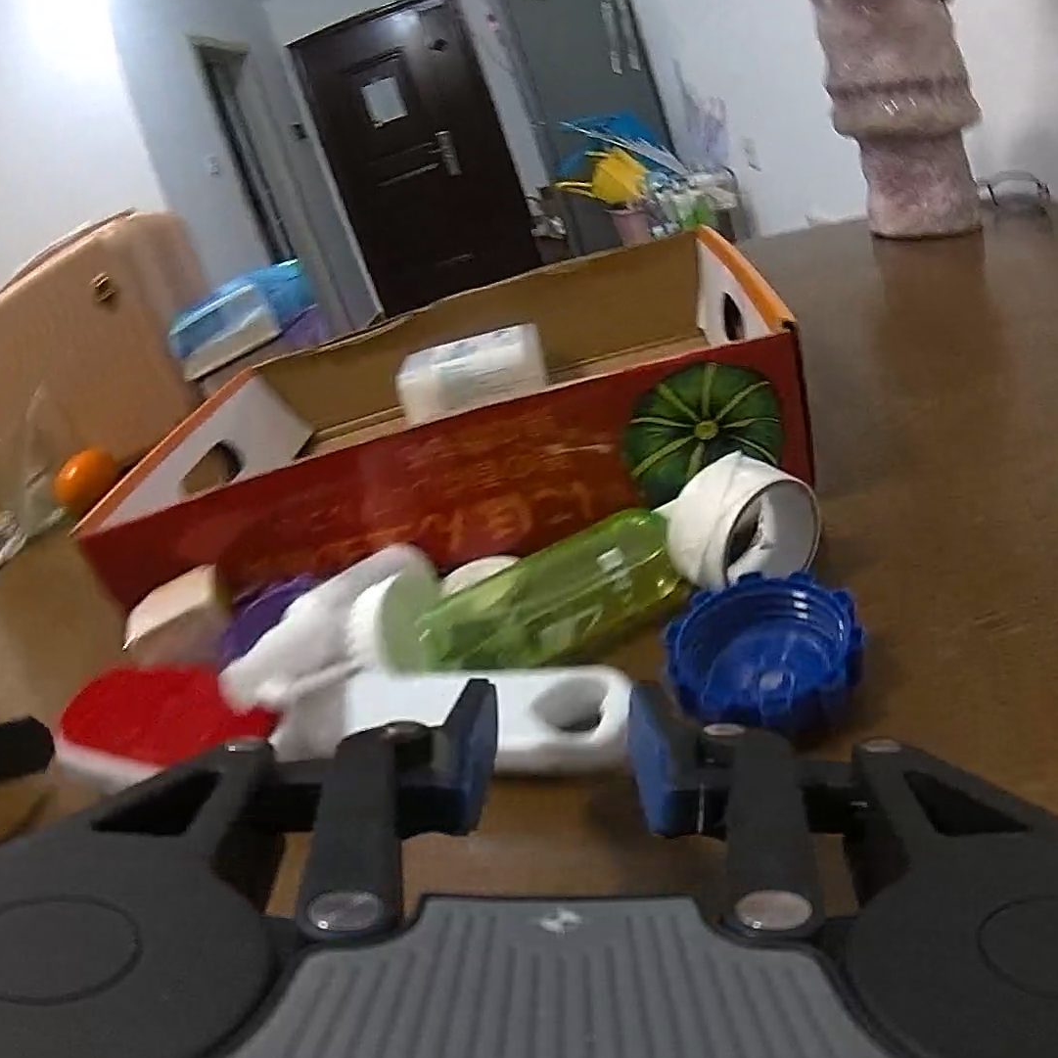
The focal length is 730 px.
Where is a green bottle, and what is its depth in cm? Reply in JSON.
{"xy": [596, 585], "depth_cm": 22.2}
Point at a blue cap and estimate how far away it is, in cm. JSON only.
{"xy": [759, 651], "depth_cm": 18.8}
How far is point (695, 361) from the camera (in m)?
0.23
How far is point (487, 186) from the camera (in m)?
4.41
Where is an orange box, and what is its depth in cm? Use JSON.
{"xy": [628, 435], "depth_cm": 25.1}
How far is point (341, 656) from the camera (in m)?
0.22
